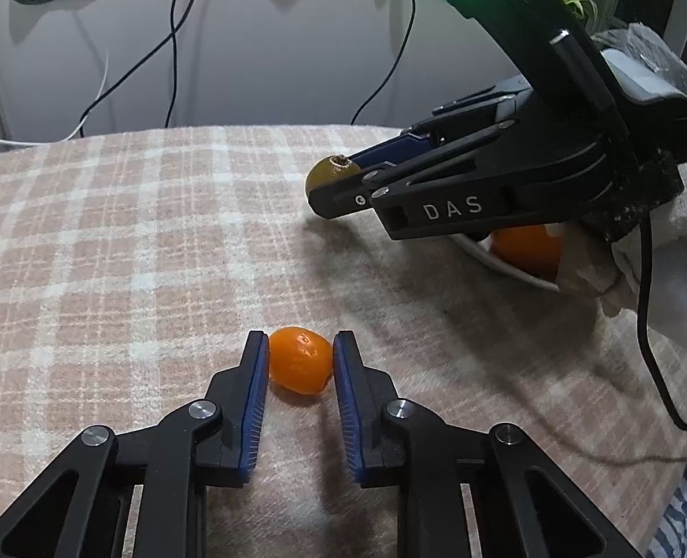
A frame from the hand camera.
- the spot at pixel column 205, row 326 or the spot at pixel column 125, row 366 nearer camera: the spot at pixel column 125, row 366
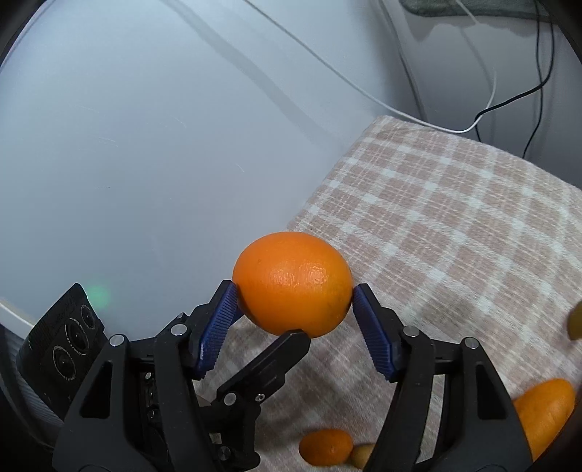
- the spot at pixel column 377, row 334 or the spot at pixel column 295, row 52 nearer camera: the spot at pixel column 377, row 334
